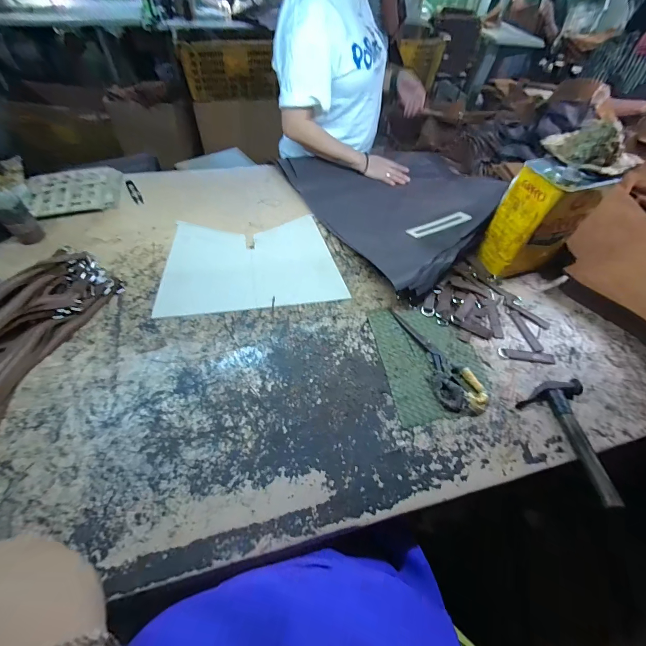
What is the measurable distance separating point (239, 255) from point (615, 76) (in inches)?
75.81

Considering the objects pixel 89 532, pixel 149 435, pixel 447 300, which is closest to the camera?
pixel 89 532

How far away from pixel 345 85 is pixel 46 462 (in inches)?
40.68

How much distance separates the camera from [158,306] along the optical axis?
623mm

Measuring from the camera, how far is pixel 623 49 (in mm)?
1378

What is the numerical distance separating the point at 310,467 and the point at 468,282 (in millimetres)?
514

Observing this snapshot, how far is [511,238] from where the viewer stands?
69.1 cm

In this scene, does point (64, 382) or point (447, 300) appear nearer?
point (64, 382)

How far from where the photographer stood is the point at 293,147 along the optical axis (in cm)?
106.6

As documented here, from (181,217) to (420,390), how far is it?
69.5cm

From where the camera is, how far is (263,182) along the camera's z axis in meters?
0.913

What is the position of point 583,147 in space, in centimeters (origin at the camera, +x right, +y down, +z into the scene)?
(50.8, -34.3, 61.4)

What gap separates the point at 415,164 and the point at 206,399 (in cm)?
97.0

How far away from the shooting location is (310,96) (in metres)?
0.838

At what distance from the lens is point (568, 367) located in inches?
24.54

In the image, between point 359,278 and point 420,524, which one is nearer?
point 359,278

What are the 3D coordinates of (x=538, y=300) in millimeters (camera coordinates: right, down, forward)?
(494, -51, 725)

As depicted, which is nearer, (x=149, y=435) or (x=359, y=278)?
(x=149, y=435)

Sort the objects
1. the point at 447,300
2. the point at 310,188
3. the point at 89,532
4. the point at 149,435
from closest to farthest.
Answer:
the point at 89,532 < the point at 149,435 < the point at 447,300 < the point at 310,188

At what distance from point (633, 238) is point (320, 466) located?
1024mm

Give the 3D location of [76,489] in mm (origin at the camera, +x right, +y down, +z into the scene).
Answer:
(-336, 228, 435)

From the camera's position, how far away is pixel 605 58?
1.389 meters

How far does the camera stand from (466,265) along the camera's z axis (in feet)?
2.450
